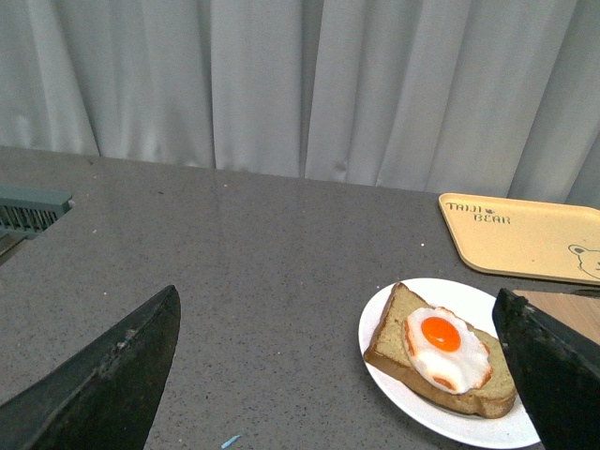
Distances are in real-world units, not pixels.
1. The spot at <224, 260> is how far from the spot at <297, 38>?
38.2 cm
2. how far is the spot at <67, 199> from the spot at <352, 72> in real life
53.0 cm
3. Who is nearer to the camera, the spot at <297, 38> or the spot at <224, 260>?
the spot at <224, 260>
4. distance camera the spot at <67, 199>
63.3 cm
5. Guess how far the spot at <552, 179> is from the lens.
69.3 cm
